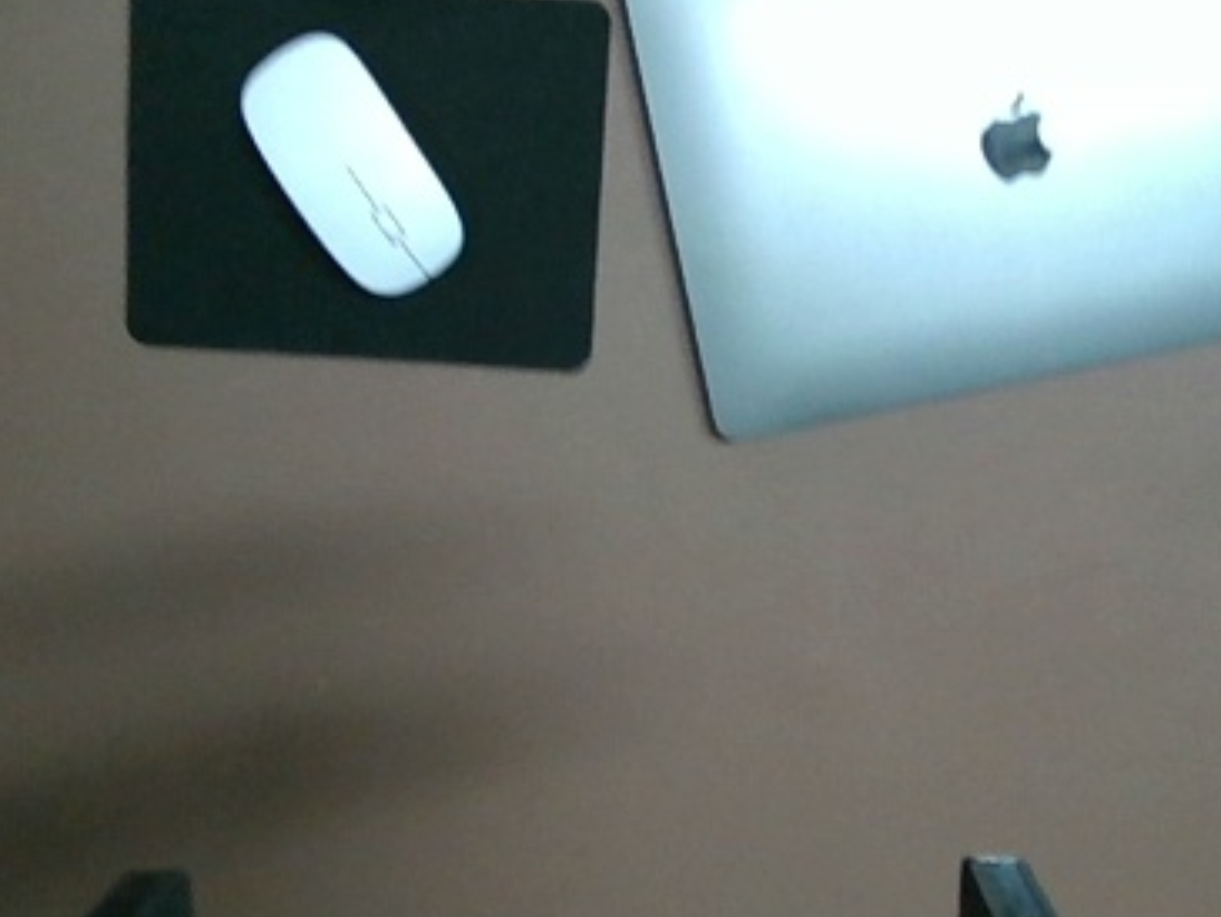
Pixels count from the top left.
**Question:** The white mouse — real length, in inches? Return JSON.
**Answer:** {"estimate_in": 4.5}

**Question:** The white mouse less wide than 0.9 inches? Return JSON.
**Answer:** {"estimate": false}

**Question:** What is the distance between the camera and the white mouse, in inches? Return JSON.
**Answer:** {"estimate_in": 21.4}

